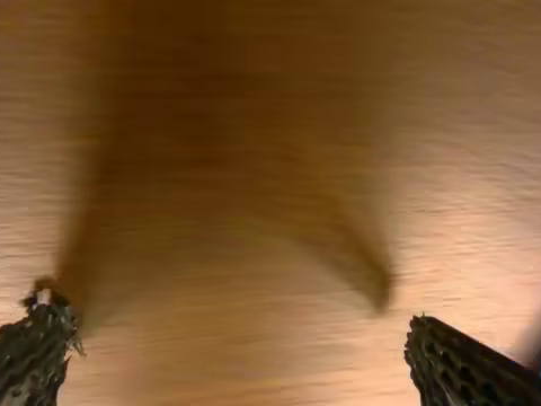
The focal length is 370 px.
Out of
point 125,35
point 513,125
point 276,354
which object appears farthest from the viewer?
point 276,354

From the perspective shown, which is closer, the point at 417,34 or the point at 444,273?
the point at 417,34

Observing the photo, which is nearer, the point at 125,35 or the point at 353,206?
the point at 125,35

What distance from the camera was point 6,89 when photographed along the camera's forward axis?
72 millimetres

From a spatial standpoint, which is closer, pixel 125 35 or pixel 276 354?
pixel 125 35

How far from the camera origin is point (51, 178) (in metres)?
0.081

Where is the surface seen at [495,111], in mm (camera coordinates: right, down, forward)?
(53, -22, 89)

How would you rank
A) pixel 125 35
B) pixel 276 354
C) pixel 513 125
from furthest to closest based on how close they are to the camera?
pixel 276 354
pixel 513 125
pixel 125 35

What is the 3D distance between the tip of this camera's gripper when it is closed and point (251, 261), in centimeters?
1.9

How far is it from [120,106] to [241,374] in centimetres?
8.7

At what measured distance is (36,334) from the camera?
0.247 ft

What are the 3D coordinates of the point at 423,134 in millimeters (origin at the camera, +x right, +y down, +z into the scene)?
(36, -16, 89)

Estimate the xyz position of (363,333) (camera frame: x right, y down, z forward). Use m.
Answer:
(0.028, 0.040, 0.113)

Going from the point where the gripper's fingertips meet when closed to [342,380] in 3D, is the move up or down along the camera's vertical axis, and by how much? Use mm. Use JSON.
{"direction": "down", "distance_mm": 24}

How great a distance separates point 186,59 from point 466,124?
6.6 cm

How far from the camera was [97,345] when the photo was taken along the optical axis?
10.3 centimetres

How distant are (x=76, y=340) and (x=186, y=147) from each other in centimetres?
6.6

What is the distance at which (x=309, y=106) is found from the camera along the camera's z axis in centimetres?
8.2

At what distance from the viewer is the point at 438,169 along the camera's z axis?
3.68 inches

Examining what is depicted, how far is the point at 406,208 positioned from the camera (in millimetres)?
97

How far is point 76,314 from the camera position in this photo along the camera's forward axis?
0.097 meters

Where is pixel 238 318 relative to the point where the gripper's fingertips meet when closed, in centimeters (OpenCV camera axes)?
(-0.2, -0.1, 1.0)

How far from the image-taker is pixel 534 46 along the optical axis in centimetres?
8.4

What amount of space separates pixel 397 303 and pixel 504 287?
0.033 m

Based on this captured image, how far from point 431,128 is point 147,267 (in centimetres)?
7.8

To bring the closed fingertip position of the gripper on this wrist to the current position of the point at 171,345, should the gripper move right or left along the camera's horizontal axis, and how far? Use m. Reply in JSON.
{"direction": "left", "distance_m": 0.022}

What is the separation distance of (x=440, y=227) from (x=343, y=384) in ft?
0.201
